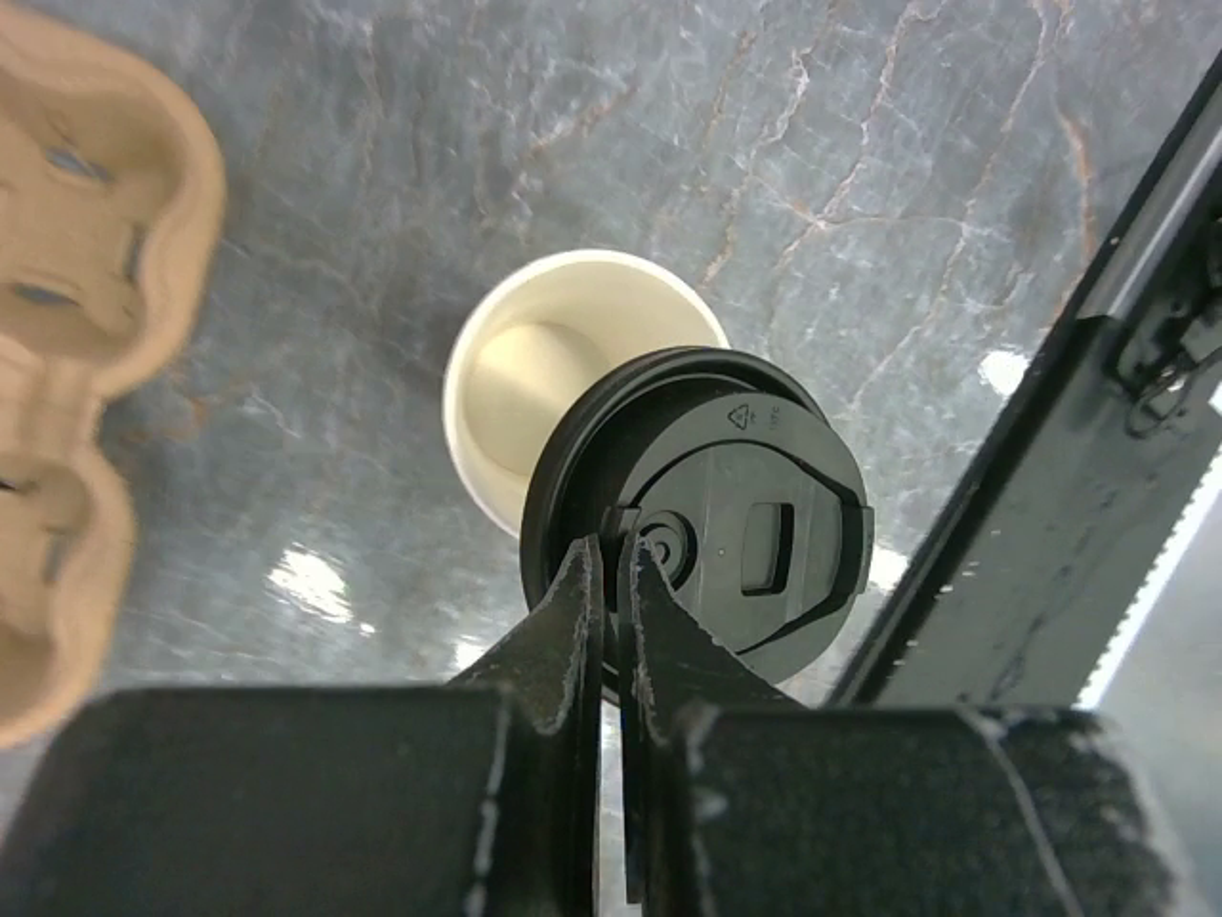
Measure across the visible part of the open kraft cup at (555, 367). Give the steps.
True span ≈ 8.1 cm
Opposite edges: (452, 459), (664, 270)
Span in pixels = √((664 - 452)² + (459 - 270)²) = 284 px
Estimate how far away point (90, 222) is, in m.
0.25
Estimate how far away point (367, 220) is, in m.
0.28
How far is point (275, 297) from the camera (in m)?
0.27
